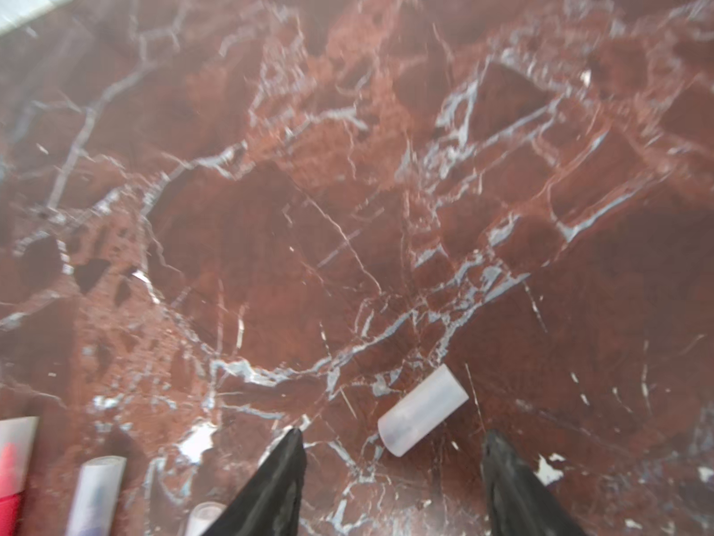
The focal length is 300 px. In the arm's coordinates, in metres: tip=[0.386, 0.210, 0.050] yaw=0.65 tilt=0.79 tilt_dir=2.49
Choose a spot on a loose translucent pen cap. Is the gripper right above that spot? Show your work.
Loose translucent pen cap: at (421, 408)
Going straight down, the gripper lands at: (410, 426)
Error right in the image ≈ 0.005 m
Error up in the image ≈ 0.006 m
Image right, in the arm's axes = (cos(yaw), sin(yaw)) = (cos(0.65), sin(0.65)) = (0.796, 0.605)
Image up, in the arm's axes = (-sin(yaw), cos(yaw)) = (-0.605, 0.796)
Move = error right × image right + error up × image up = 0.005 × (0.796, 0.605) + 0.006 × (-0.605, 0.796) = (0.000, 0.008) m
Goal = tip + move = (0.386, 0.210) + (0.000, 0.008) = (0.386, 0.218) m
Distance to move = √(0.000² + 0.008²) = 0.008 m
Lined up (within 0.02 m)? 0.008 < 0.02, so yes
